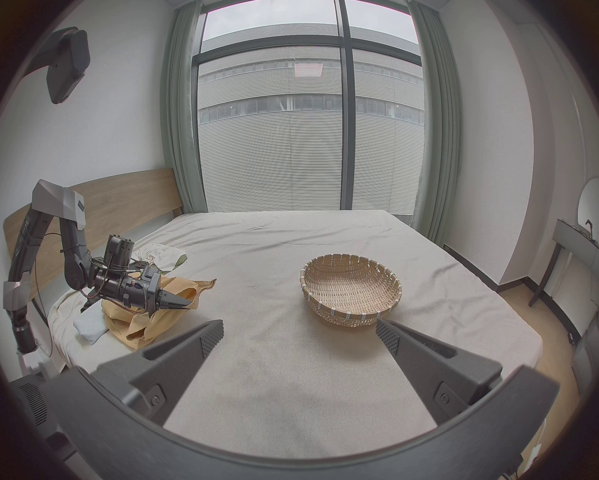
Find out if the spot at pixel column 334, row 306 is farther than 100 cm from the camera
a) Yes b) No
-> b) No
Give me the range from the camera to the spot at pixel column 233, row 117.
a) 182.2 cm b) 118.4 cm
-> b) 118.4 cm
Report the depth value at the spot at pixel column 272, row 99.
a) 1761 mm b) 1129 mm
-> b) 1129 mm
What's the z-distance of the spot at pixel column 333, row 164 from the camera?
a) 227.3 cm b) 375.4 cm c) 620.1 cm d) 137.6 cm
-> d) 137.6 cm
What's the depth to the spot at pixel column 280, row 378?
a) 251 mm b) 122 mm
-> a) 251 mm
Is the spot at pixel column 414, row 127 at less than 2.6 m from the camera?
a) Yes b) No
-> a) Yes
